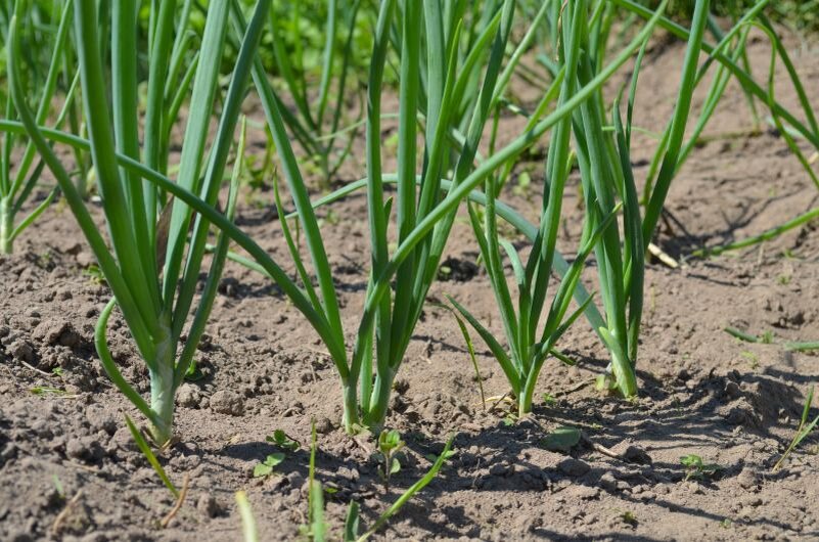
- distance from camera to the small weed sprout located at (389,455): 1.11 metres
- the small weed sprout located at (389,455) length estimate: 0.04 metres
